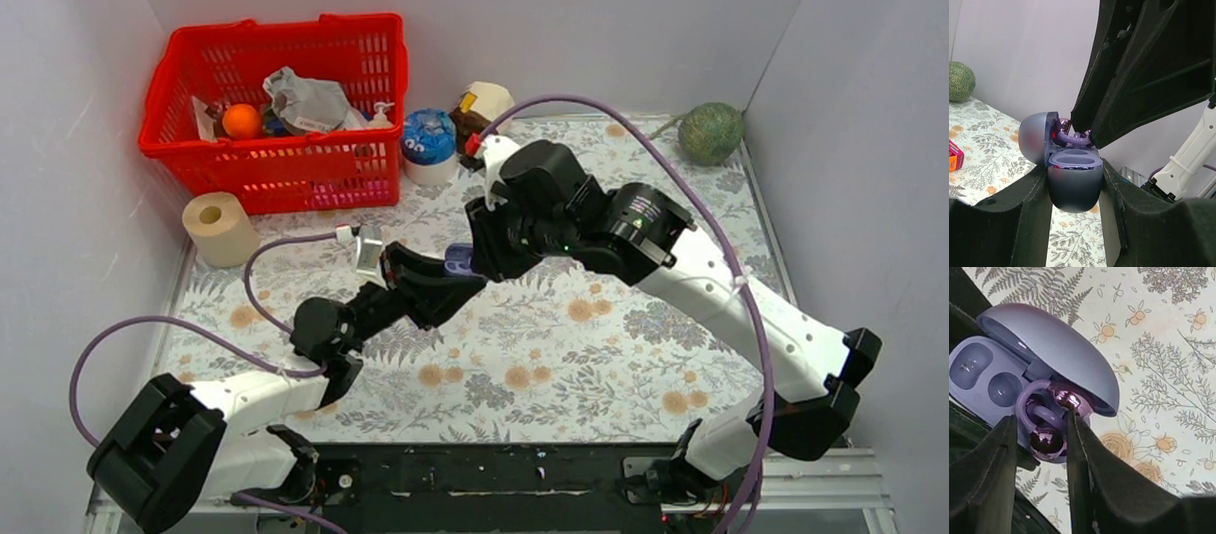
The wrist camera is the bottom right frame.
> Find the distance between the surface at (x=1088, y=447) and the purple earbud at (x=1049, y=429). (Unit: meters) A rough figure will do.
0.05
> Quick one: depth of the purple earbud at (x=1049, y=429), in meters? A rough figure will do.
0.16
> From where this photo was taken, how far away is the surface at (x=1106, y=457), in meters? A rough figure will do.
0.10
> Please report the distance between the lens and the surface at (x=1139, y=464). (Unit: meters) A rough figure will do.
0.45
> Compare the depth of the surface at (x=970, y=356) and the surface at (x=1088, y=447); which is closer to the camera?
surface at (x=1088, y=447)
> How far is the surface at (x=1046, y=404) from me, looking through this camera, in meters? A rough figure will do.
0.16
